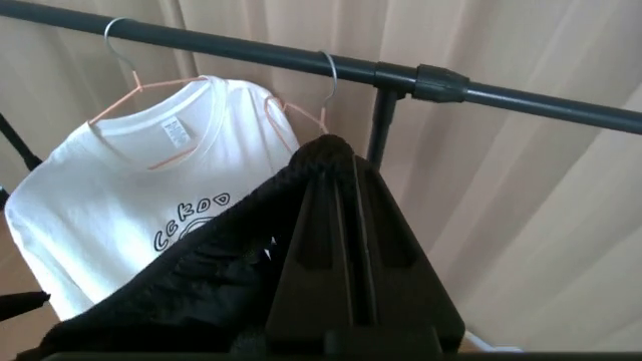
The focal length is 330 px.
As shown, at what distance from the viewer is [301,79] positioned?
25.00 inches

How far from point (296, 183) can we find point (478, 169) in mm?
662

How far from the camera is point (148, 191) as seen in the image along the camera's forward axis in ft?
1.701

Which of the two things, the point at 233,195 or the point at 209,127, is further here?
the point at 233,195

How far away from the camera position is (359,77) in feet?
1.058

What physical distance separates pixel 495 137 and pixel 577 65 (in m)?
0.167

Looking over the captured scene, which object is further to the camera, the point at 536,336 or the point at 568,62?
the point at 536,336

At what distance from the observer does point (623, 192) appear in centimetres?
62.0

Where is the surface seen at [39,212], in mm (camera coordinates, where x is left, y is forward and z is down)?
(363, 411, 41)

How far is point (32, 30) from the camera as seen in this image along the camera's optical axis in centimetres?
76.8

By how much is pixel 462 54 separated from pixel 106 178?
1.929 ft

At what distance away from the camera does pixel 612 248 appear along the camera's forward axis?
72.8cm

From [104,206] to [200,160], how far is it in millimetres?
156

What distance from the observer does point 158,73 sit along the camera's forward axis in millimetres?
729

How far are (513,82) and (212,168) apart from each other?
1.751 feet

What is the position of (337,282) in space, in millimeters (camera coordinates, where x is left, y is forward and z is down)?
(-4, 80, 25)

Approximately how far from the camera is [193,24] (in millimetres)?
628

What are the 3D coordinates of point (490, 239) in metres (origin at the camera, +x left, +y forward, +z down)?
(-0.424, 0.826, 0.149)

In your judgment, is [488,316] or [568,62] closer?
[568,62]

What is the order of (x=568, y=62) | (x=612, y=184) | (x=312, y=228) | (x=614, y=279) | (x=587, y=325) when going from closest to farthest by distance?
1. (x=312, y=228)
2. (x=568, y=62)
3. (x=612, y=184)
4. (x=614, y=279)
5. (x=587, y=325)

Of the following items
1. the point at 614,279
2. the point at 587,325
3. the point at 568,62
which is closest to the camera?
the point at 568,62

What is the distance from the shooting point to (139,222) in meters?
0.528

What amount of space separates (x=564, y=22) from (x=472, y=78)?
139mm
